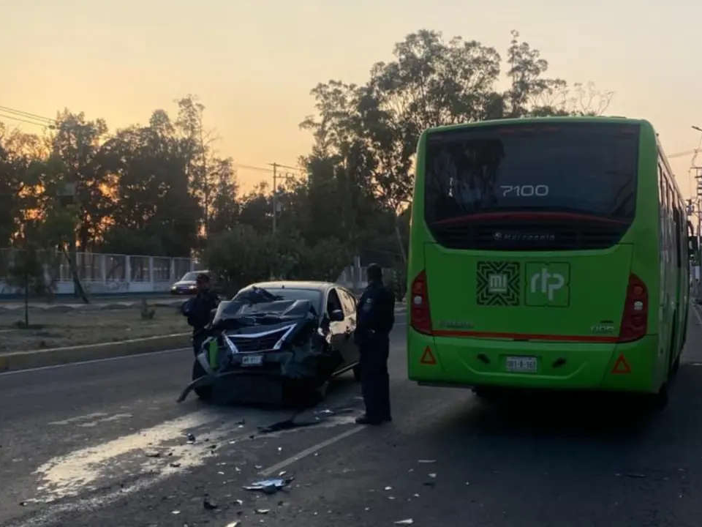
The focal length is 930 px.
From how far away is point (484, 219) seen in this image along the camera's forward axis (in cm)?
989

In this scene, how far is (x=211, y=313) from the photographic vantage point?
539 inches

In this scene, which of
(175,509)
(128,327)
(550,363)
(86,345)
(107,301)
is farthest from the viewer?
(107,301)

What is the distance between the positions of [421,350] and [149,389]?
18.3 ft

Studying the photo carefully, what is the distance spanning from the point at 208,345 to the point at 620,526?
703 centimetres

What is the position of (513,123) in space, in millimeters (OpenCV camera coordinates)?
(1751, -1508, 9965)

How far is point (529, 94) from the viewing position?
44.1 m

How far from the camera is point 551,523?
6.59 metres

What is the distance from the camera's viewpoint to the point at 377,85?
43.2m

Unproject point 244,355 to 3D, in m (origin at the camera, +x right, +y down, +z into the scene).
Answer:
(-1.36, 1.18, 12.03)

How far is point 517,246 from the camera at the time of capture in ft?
31.7

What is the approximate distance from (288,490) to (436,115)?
3668 cm

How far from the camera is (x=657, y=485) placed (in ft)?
25.5

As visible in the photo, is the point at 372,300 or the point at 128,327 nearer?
the point at 372,300

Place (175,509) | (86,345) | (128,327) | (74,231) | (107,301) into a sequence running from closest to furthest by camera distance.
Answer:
1. (175,509)
2. (86,345)
3. (128,327)
4. (74,231)
5. (107,301)

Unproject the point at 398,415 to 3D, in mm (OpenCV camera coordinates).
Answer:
(585, 1879, 11525)

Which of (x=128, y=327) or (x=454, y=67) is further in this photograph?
(x=454, y=67)

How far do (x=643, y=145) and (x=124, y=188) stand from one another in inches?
2755

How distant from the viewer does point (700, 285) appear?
69.4 metres

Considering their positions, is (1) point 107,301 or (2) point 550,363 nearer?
(2) point 550,363

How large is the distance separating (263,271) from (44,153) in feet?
127

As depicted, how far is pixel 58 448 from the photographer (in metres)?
9.40

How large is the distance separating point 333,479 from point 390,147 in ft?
117
